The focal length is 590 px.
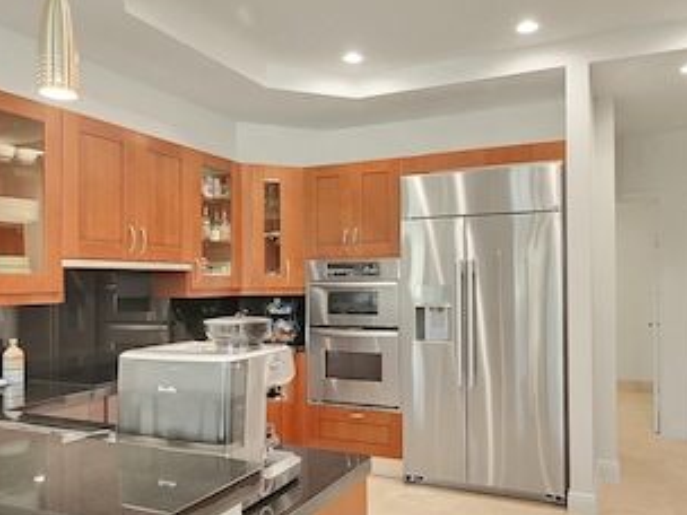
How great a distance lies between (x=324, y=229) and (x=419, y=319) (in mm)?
1007

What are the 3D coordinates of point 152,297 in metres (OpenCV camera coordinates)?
(-1.22, 0.26, 3.90)

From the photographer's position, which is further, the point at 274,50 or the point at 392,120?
the point at 392,120

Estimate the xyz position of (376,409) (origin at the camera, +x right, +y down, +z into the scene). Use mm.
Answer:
(239, 1072, 4084)

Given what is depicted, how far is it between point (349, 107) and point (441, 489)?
2.69m

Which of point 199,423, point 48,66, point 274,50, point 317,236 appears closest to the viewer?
point 48,66

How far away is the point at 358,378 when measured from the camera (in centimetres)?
419

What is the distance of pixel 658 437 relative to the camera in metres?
4.95

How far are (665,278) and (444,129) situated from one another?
242 cm

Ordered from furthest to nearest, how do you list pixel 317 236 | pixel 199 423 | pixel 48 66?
pixel 317 236 > pixel 199 423 > pixel 48 66

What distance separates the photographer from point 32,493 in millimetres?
965

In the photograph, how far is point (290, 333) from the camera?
14.7ft

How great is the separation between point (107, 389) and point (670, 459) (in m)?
4.02

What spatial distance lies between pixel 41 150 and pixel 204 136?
142cm

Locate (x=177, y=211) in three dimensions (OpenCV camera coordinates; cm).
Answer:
(-100, -27, 369)

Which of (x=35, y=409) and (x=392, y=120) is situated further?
(x=392, y=120)

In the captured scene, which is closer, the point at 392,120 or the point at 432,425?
the point at 432,425

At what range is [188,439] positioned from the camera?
142 cm

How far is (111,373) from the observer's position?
3.49m

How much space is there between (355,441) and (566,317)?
1.72 meters

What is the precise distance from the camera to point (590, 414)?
10.9 feet

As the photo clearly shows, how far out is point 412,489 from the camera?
3842mm

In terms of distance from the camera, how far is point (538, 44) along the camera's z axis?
11.5ft
